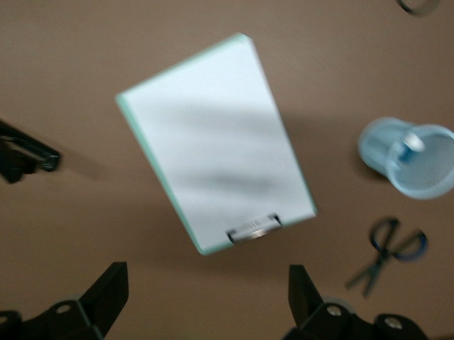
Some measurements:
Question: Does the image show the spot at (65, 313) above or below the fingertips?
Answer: The spot at (65, 313) appears below the fingertips in the image.

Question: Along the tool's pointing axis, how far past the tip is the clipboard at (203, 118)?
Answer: The clipboard at (203, 118) is 284 millimetres ahead.

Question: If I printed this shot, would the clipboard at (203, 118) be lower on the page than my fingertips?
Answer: No.

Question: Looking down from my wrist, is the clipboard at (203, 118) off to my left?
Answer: yes

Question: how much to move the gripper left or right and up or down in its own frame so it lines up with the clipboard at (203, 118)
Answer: Move the gripper 25 millimetres left and 111 millimetres up.

